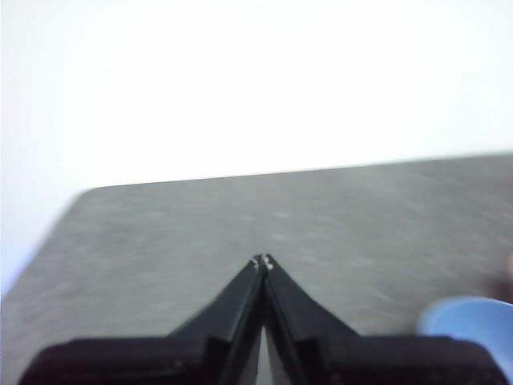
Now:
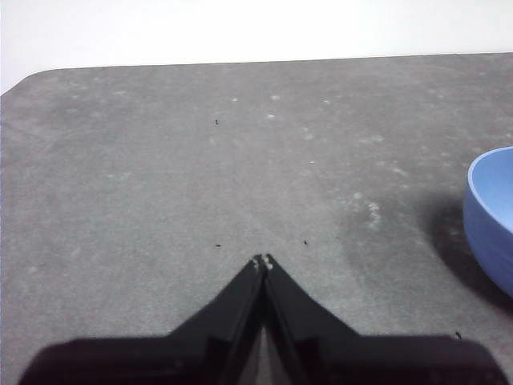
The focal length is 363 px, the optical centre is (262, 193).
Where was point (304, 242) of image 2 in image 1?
hidden
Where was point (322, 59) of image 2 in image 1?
[320, 168]
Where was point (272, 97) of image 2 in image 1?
[277, 214]
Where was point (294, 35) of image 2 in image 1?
[295, 151]
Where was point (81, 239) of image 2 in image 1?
hidden
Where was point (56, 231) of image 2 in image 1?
hidden
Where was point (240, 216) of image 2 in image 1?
hidden
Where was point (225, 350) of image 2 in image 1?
on the gripper
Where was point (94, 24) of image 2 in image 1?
[130, 152]
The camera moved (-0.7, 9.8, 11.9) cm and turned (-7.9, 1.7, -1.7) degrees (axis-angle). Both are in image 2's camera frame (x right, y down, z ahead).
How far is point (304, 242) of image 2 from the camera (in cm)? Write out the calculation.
In image 1: hidden, so can't triangulate
Depth ≈ 30.6 cm
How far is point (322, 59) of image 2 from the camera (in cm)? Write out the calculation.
In image 1: (320, 168)
Lens distortion: small
Without the rotation = (320, 168) rotated by (7.9, -1.7, 1.7) degrees = (311, 119)
Shift in y = 119 - 59 = 60 px
Pixels from centre = 119 - 193 = -74 px
Depth = (focal length * move down - pixels from centre * move ahead) / shift = (363 * 9.8 - (-74) * 11.9) / 60 = (3557.4 - (-880.6)) / 60 = 4438 / 60 = 74.0 cm
